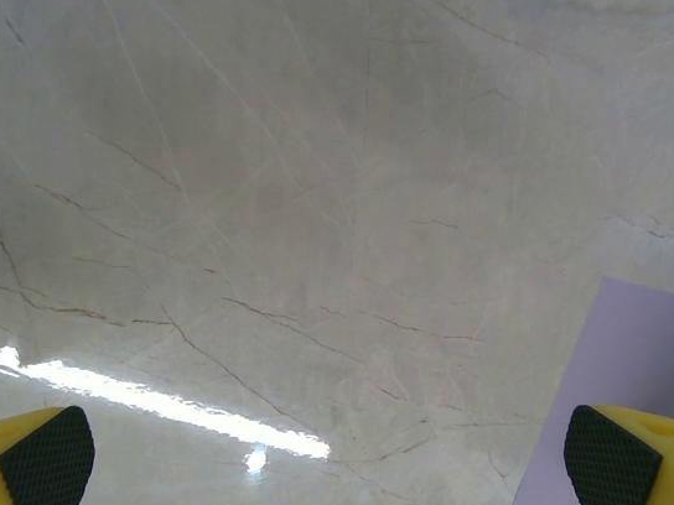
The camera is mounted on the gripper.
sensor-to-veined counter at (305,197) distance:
5.2 inches.
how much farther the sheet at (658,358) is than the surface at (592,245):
1.1 inches.
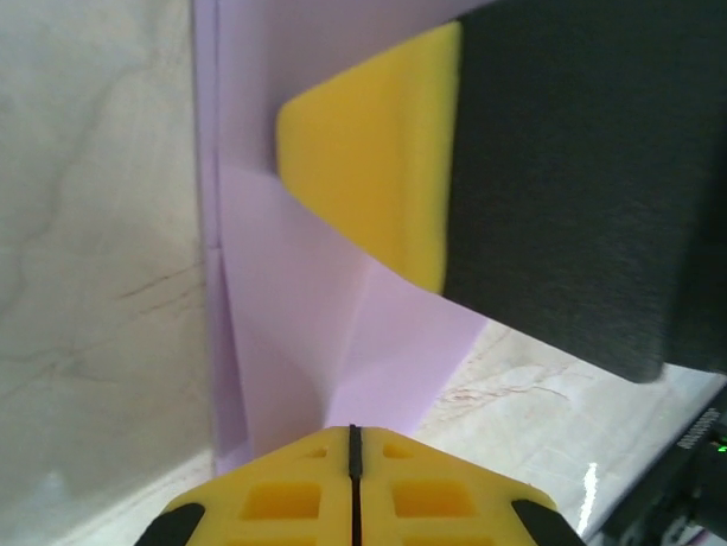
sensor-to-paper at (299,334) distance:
4.0 inches.
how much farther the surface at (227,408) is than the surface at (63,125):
1.2 inches.
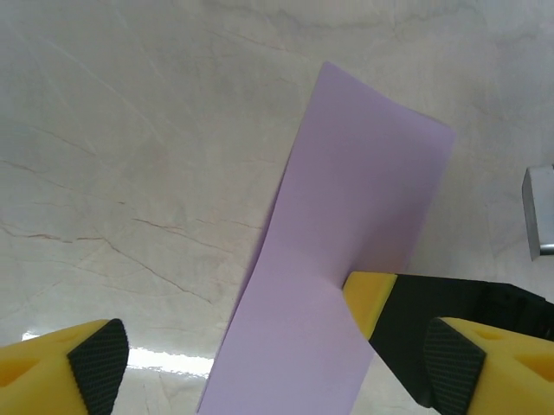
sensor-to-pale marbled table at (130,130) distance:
5.8 inches.
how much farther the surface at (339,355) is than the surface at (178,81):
2.0 inches.
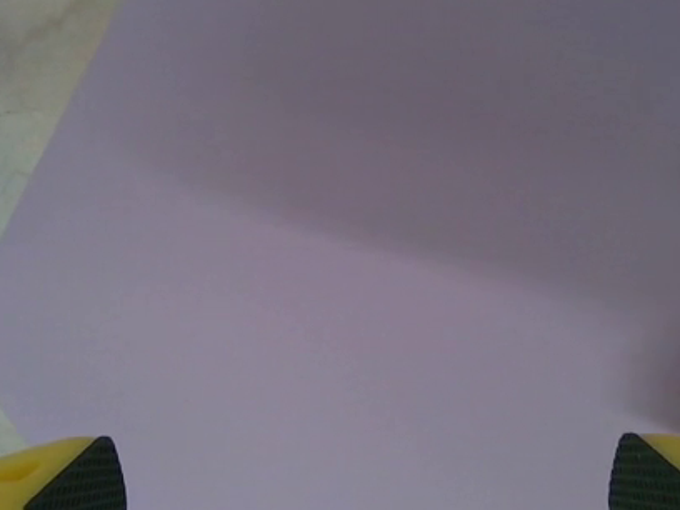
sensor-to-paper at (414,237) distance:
4.5 inches.
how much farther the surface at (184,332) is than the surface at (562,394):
1.6 inches.
